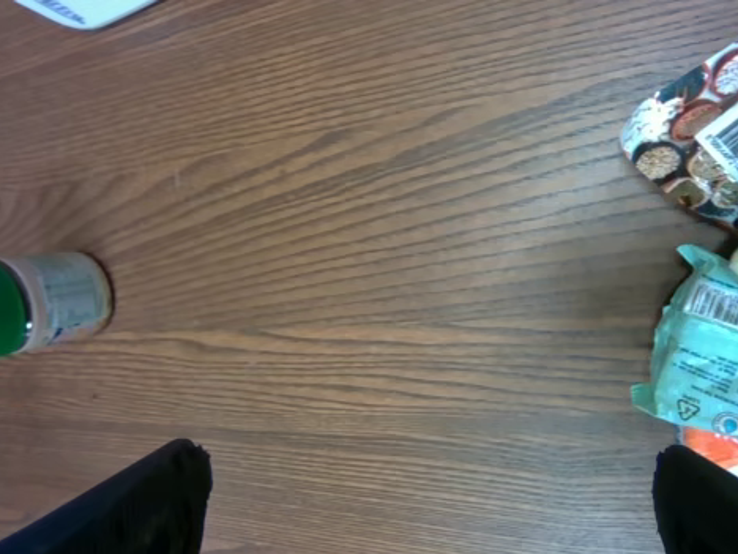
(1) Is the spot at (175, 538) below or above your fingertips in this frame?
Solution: In the frame, the spot at (175, 538) is below the fingertips.
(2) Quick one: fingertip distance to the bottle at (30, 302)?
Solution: About 14.2in from the bottle at (30, 302).
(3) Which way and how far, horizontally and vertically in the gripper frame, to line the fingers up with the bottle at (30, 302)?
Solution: Move the gripper 10.7in left and 3.1in down.
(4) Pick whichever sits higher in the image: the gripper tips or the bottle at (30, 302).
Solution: The bottle at (30, 302) is higher in the image.
